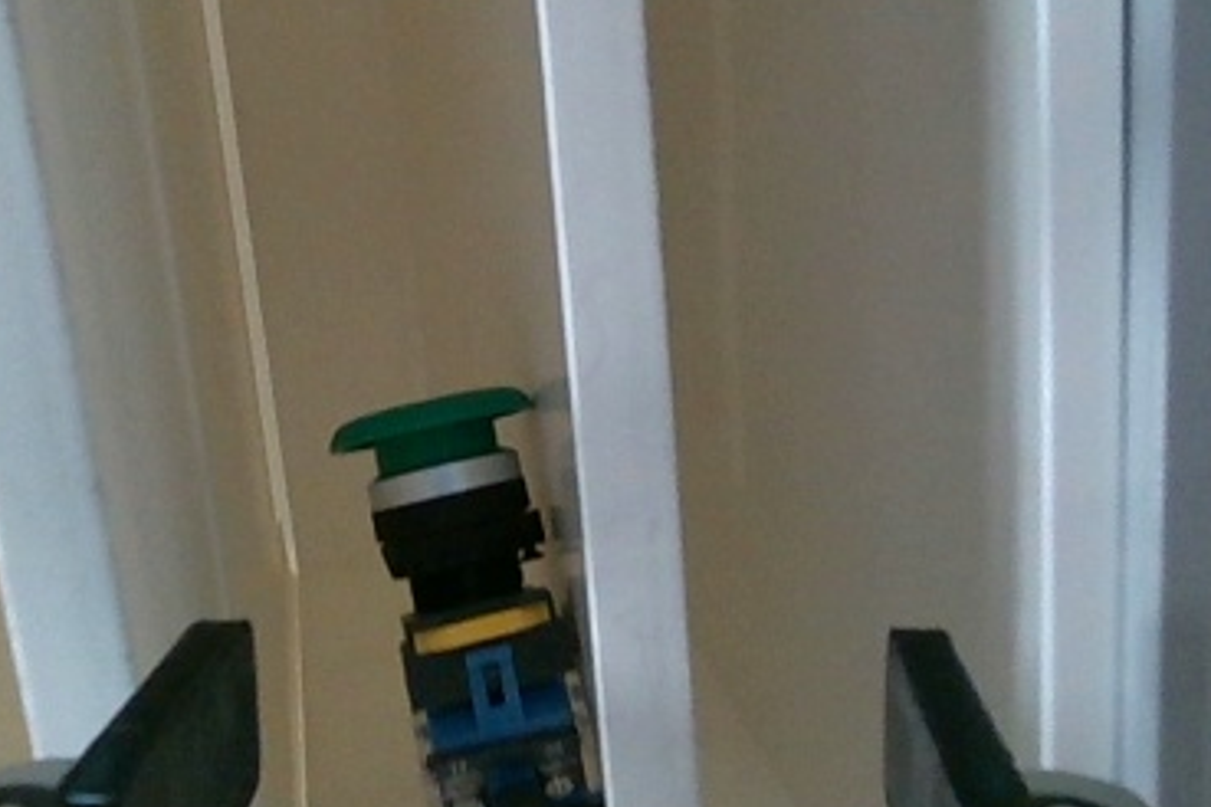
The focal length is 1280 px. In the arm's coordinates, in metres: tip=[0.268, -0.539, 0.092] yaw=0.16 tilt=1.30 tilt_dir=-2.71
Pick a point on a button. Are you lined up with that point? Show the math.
Button: pixel (461, 615)
Going straight down, the gripper lands at: (644, 698)
Gap right in the picture ≈ -0.063 m
Gap up in the picture ≈ -0.028 m (as if seen from straight overhead; perspective puts the point's pixel above the landing spot)
Picture right, in the arm's axes = (cos(yaw), sin(yaw)) = (cos(0.16), sin(0.16)) = (0.987, 0.159)
Picture up, in the arm's axes = (-sin(yaw), cos(yaw)) = (-0.159, 0.987)
Move = gap right × picture right + gap up × picture up = -0.063 × (0.987, 0.159) + (-0.028) × (-0.159, 0.987) = (-0.058, -0.038) m
Target = tip + move = (0.268, -0.539) + (-0.058, -0.038) = (0.210, -0.577) m
Distance to move = √((-0.058)² + (-0.038)²) = 0.069 m
Lined up (within 0.02 m)? 0.069 ≥ 0.02, so no
